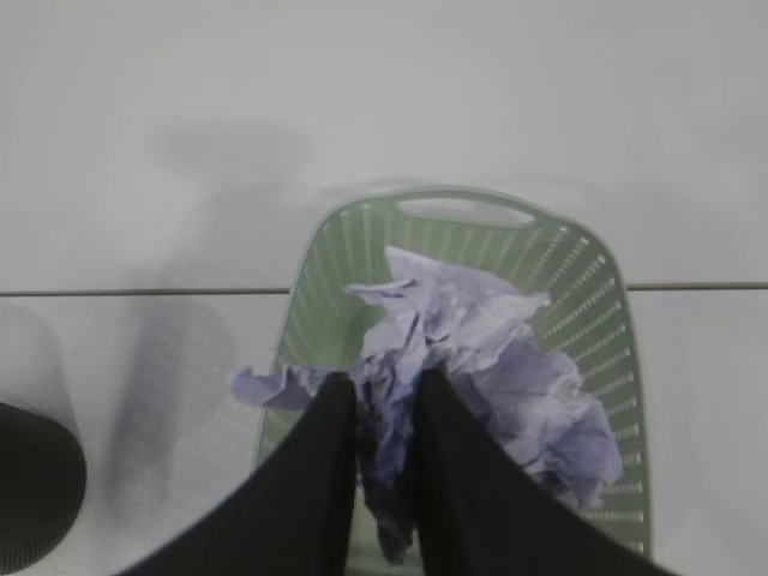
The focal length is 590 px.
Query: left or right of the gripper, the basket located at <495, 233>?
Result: Right
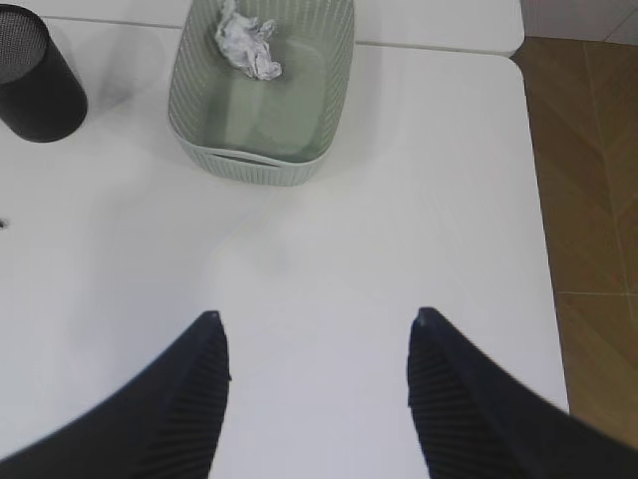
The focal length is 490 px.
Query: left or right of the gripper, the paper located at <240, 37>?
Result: Left
